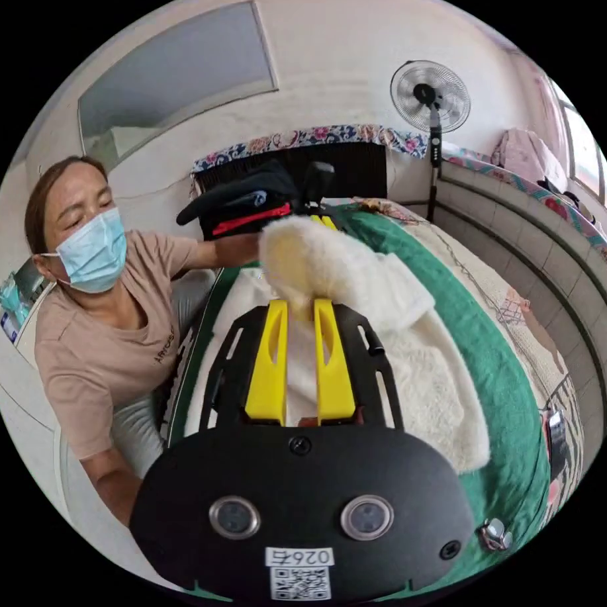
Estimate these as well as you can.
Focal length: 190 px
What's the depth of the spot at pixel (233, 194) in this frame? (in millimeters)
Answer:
644
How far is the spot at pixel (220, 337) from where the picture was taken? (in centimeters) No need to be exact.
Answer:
37
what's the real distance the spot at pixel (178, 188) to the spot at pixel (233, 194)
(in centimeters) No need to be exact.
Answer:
93
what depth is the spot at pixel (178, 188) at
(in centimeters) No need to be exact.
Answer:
108
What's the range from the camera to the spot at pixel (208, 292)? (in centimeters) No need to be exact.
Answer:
60
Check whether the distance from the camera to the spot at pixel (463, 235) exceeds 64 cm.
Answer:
yes
